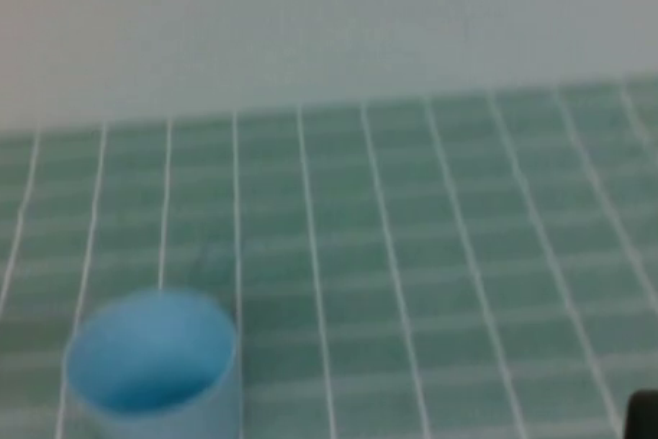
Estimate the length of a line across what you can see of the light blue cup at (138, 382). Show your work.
True size: about 7.5 cm
Edges: (69, 382), (239, 382)
Size in the image = 239 - 69 = 170 px
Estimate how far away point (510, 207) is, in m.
0.576
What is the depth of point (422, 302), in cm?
52.0
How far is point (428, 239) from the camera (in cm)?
55.8
